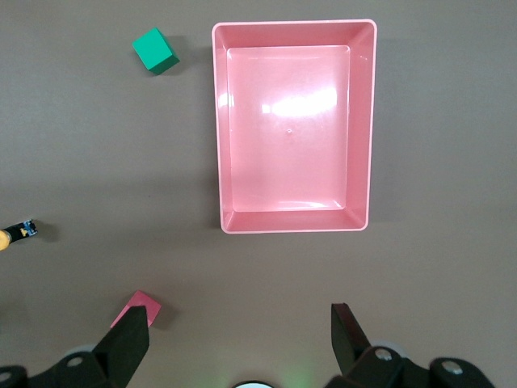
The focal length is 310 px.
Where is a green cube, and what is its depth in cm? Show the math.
Pixel: (153, 48)
Opposite edges: (142, 60), (168, 43)
Size in pixels = sqrt((168 - 142)**2 + (60 - 43)**2) = 31 px
True size ~ 5.0 cm
Depth = focal length * true size / size in pixels = 310 * 5.0 / 31 = 50.0 cm
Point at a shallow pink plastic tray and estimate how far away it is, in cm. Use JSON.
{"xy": [295, 80], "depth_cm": 55.7}
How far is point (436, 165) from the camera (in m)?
0.586
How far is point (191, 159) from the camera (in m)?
0.587
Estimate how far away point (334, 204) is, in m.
0.604
